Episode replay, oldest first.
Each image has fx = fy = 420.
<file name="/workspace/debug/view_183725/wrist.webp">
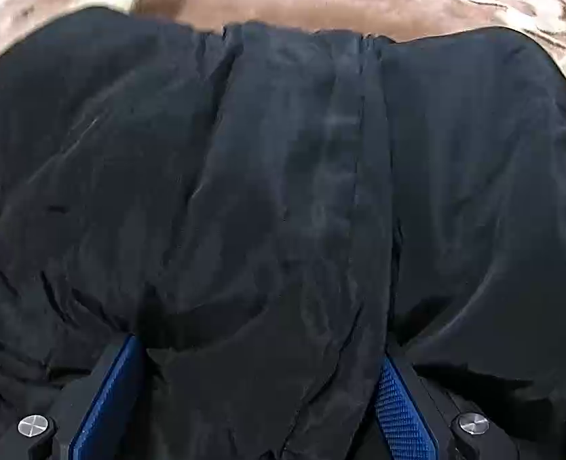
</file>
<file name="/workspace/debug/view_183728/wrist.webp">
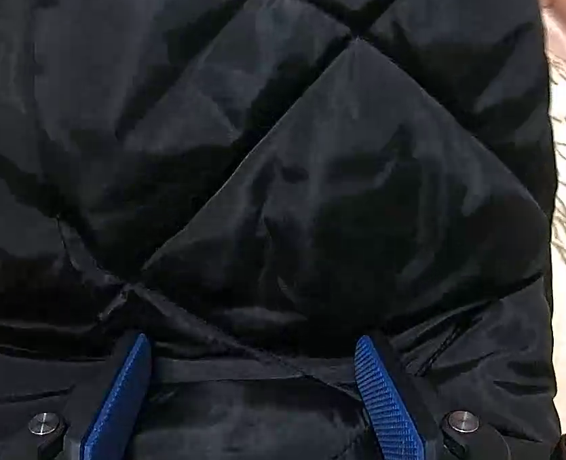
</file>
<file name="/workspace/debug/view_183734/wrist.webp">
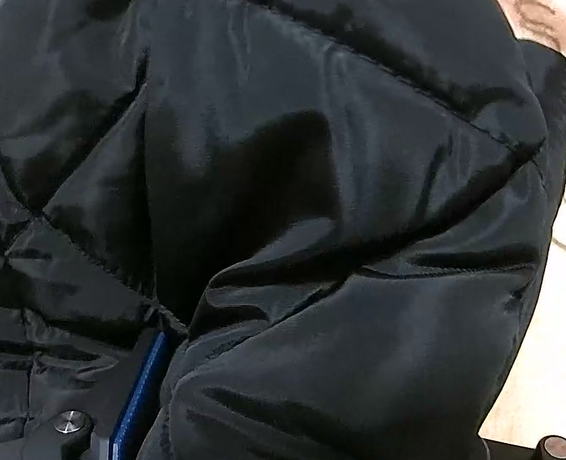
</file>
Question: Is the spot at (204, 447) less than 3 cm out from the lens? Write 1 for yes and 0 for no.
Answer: 0

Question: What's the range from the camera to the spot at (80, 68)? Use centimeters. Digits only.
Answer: 12.0

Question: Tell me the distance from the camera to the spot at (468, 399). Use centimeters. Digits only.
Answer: 6.6

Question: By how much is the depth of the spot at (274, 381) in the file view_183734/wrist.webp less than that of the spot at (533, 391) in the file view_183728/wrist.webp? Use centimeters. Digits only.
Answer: 4.1

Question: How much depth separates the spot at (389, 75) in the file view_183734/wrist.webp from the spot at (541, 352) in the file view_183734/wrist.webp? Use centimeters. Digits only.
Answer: 6.4

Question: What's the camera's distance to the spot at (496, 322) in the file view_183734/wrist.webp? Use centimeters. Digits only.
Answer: 7.3

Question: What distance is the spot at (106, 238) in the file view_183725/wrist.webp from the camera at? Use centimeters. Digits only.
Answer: 12.1

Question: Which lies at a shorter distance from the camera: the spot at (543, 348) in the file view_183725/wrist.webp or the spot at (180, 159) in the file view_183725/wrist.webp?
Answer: spot at (543, 348) in the file view_183725/wrist.webp

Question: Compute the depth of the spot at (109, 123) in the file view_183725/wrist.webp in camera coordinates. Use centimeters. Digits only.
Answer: 13.2

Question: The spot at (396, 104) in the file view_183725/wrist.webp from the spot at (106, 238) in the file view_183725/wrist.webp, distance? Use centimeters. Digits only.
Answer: 10.5

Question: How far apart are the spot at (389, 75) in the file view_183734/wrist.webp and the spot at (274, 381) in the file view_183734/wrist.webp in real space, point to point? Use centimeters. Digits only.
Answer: 7.3

